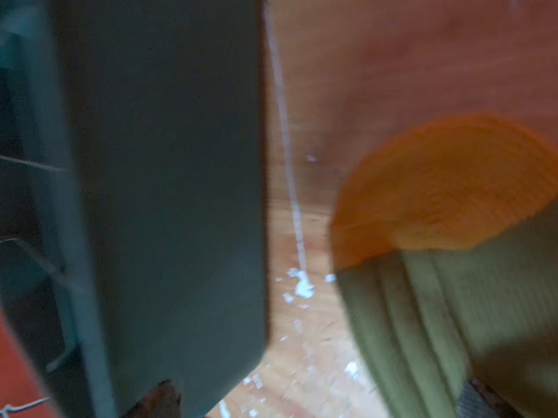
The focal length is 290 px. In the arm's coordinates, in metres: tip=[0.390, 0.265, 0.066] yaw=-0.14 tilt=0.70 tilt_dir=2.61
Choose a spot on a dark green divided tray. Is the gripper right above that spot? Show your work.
Dark green divided tray: at (101, 73)
Going straight down, the gripper lands at: (371, 339)
Gap right in the image ≈ -0.052 m
Gap up in the image ≈ 0.091 m
Image right, in the arm's axes = (cos(yaw), sin(yaw)) = (cos(-0.14), sin(-0.14)) = (0.990, -0.140)
Image up, in the arm's axes = (-sin(yaw), cos(yaw)) = (0.140, 0.990)
Move = gap right × image right + gap up × image up = -0.052 × (0.990, -0.140) + 0.091 × (0.140, 0.990) = (-0.039, 0.097) m
New position = tip + move = (0.390, 0.265) + (-0.039, 0.097) = (0.351, 0.362) m
Distance to move = √((-0.039)² + 0.097²) = 0.105 m
Lined up (within 0.02 m)? 0.105 ≥ 0.02, so no
